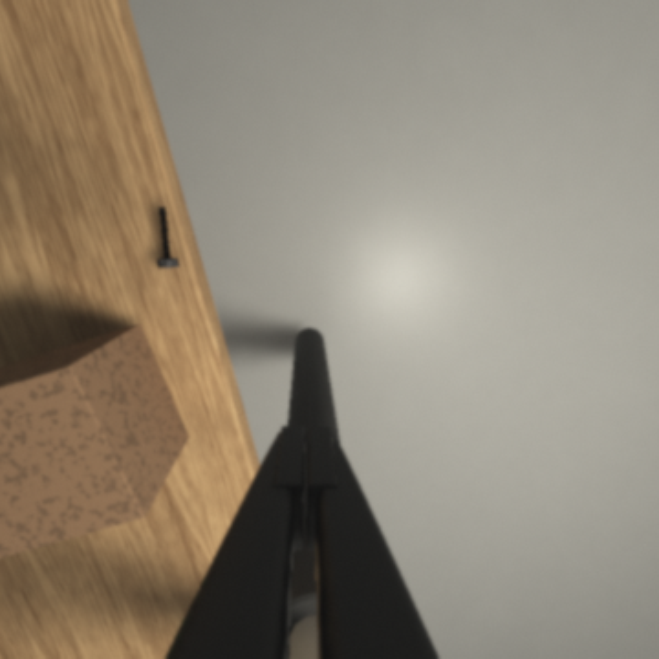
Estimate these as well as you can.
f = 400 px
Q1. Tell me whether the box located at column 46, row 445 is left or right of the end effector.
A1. left

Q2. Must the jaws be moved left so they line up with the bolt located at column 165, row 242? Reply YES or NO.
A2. YES

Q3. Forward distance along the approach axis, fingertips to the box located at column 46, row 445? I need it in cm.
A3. 8.7 cm

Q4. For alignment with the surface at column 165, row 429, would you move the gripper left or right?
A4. left

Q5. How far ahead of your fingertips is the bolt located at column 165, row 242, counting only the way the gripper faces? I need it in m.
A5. 0.172 m

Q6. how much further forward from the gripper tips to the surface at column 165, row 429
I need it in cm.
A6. 15.0 cm

